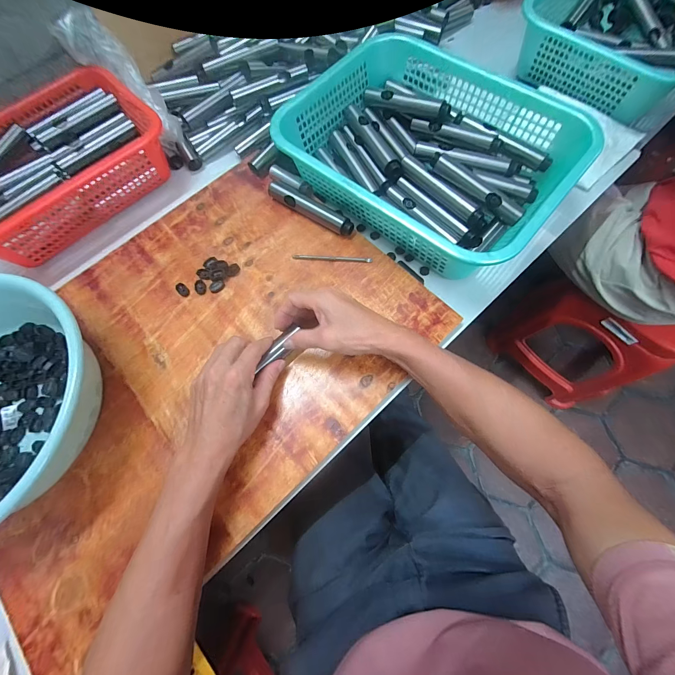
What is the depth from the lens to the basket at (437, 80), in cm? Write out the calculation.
Edges: (325, 71), (548, 218)
Physical span across the view ≈ 39.7 cm
Apparent span = sqrt((548 - 325)^2 + (218 - 71)^2) = 267 px
Focal length ≈ 300 px
Depth = focal length * physical span / apparent span = 300 * 39.7 / 267 = 44.6 cm
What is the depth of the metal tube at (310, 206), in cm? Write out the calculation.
Edges: (268, 187), (353, 231)
Physical span across the view ≈ 15.0 cm
Apparent span = sqrt((353 - 268)^2 + (231 - 187)^2) = 96 px
Depth = focal length * physical span / apparent span = 300 * 15.0 / 96 = 46.9 cm
